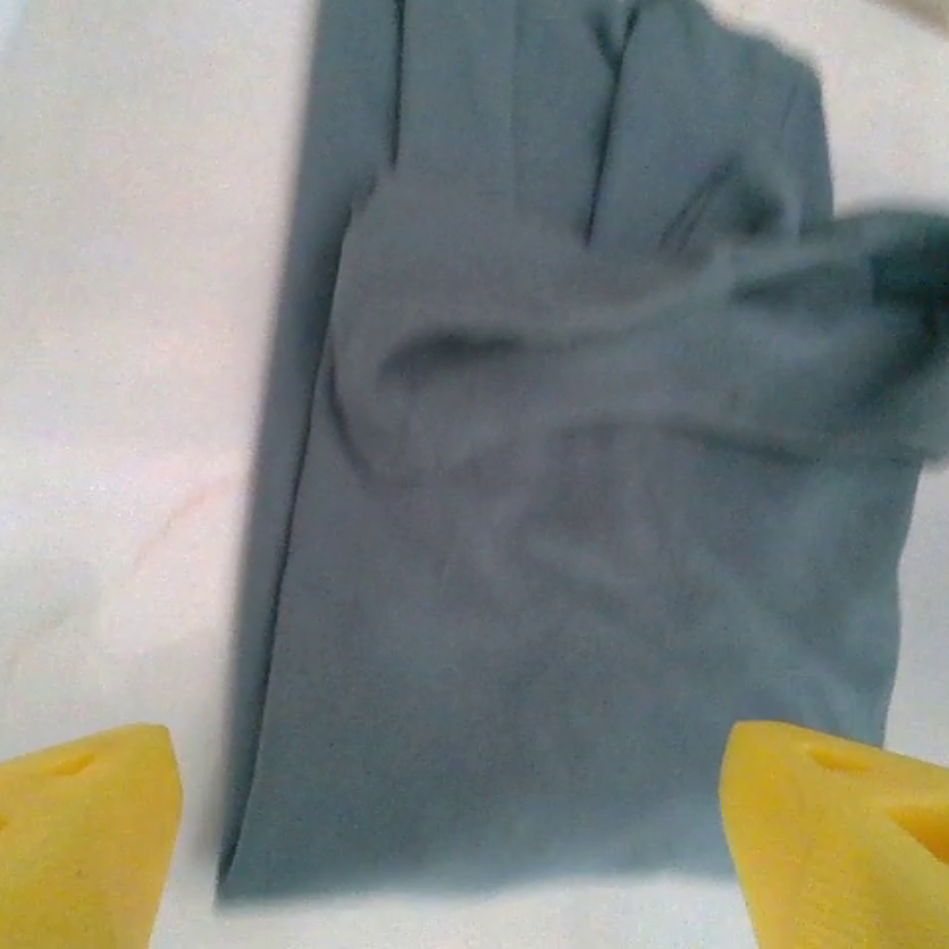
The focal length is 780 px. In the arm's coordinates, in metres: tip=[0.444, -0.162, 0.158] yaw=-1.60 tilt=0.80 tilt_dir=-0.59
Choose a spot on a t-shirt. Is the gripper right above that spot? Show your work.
T-shirt: at (596, 596)
Going straight down, the gripper lands at: (211, 693)
Gap right in the picture ≈ 0.115 m
Gap up in the picture ≈ 0.027 m
Picture right, in the arm's axes = (cos(yaw), sin(yaw)) = (cos(-1.60), sin(-1.60)) = (-0.029, -1.000)
Picture up, in the arm's axes = (-sin(yaw), cos(yaw)) = (1.000, -0.029)
Move = gap right × picture right + gap up × picture up = 0.115 × (-0.029, -1.000) + 0.027 × (1.000, -0.029) = (0.024, -0.116) m
Goal = tip + move = (0.444, -0.162) + (0.024, -0.116) = (0.468, -0.278) m
Distance to move = √(0.024² + (-0.116)²) = 0.118 m
Lined up (within 0.02 m)? 0.118 ≥ 0.02, so no
